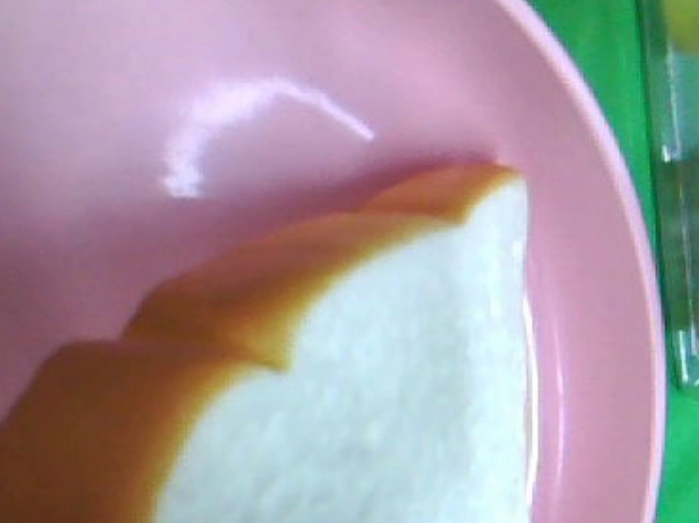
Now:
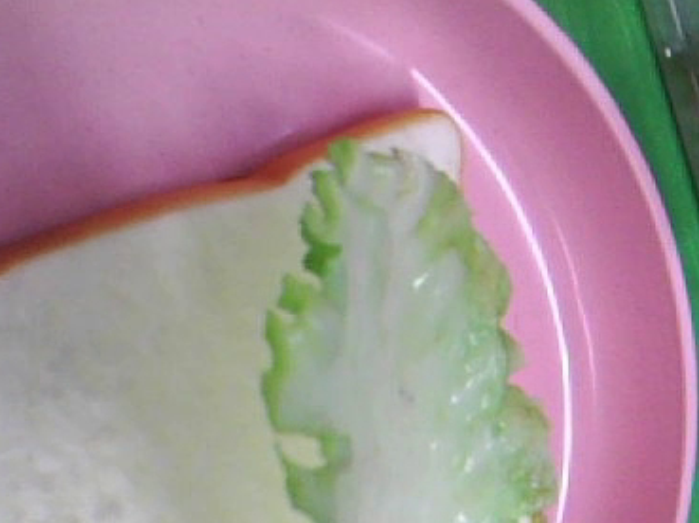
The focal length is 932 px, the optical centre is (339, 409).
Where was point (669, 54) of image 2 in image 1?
[667, 159]
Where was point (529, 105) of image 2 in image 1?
[555, 187]
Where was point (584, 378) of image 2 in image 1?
[550, 462]
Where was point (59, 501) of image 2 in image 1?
out of view
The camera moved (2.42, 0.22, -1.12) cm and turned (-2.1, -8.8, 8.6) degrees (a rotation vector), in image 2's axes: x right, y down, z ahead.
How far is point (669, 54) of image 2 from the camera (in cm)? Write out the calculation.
Match in image 1: (667, 159)
Lens distortion: small
Without the rotation = (667, 159) rotated by (2.1, 8.8, -8.6) degrees = (795, 42)
Disparity in x = 795 - 669 = 126 px
Pixels from centre = 795 - 339 = 456 px
Depth = (focal length * move right - pixels from centre * move ahead) / disparity = (932 * 2.42 - 456 * (-1.12)) / 126 = (2255.44 - (-510.72)) / 126 = 2766.16 / 126 = 22.0 cm
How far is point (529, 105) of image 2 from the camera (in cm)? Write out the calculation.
Match in image 1: (555, 187)
Lens distortion: small
Without the rotation = (555, 187) rotated by (2.1, 8.8, -8.6) degrees = (674, 97)
Disparity in x = 674 - 529 = 145 px
Pixels from centre = 674 - 339 = 335 px
Depth = (focal length * move right - pixels from centre * move ahead) / disparity = (932 * 2.42 - 335 * (-1.12)) / 145 = (2255.44 - (-375.2)) / 145 = 2630.64 / 145 = 18.1 cm
